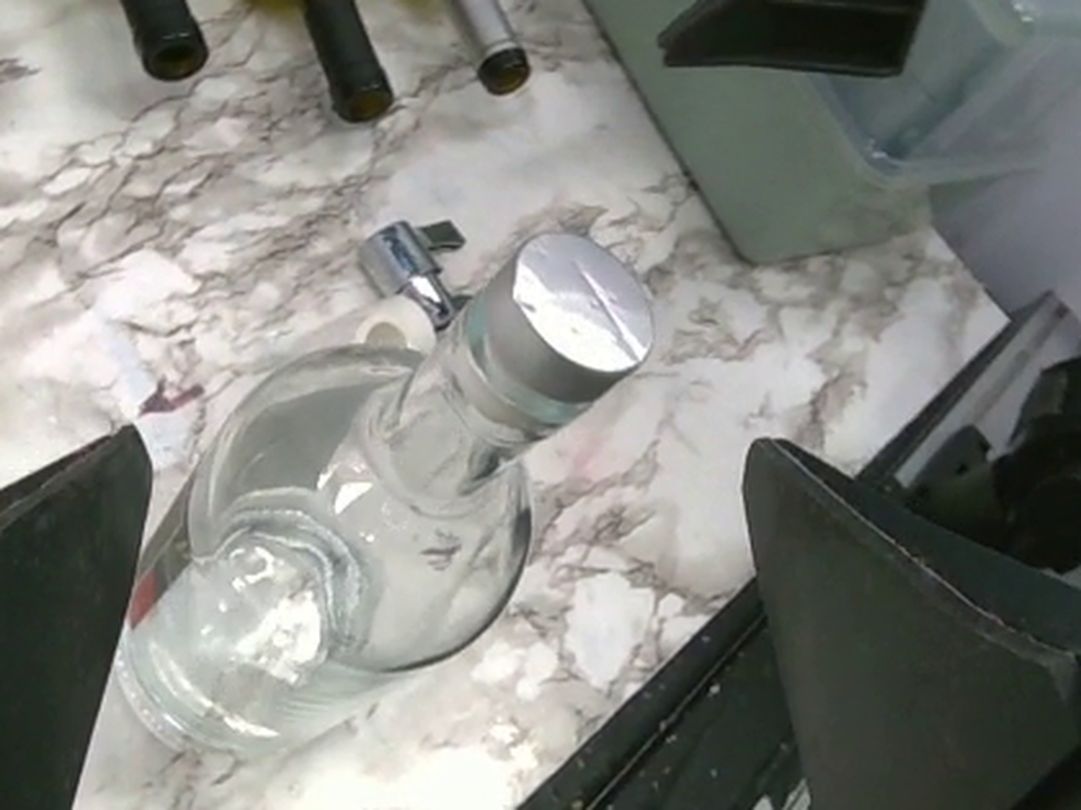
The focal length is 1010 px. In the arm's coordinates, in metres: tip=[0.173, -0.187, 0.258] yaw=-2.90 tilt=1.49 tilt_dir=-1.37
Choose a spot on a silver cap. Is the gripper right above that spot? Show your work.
Silver cap: pixel (566, 321)
Going straight down, the gripper lands at: (132, 776)
Error right in the picture ≈ 0.029 m
Error up in the picture ≈ 0.041 m
Picture right, in the arm's axes = (cos(yaw), sin(yaw)) = (cos(-2.90), sin(-2.90)) = (-0.971, -0.239)
Picture up, in the arm's axes = (-sin(yaw), cos(yaw)) = (0.239, -0.971)
Move = error right × picture right + error up × picture up = 0.029 × (-0.971, -0.239) + 0.041 × (0.239, -0.971) = (-0.018, -0.047) m
New position = tip + move = (0.173, -0.187) + (-0.018, -0.047) = (0.155, -0.234) m
Length of the move = √((-0.018)² + (-0.047)²) = 0.050 m
Lined up (within 0.02 m)? 0.050 ≥ 0.02, so no
